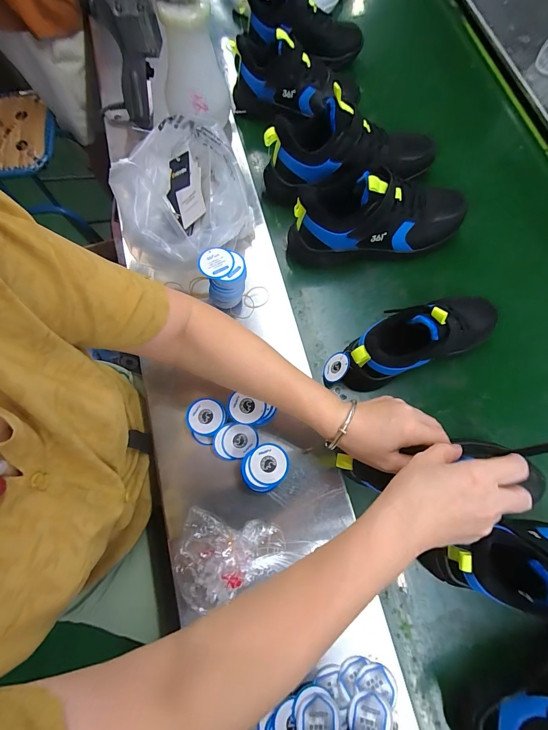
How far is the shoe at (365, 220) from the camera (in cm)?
50.9
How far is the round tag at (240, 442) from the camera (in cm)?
43.5
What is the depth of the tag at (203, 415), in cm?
43.5
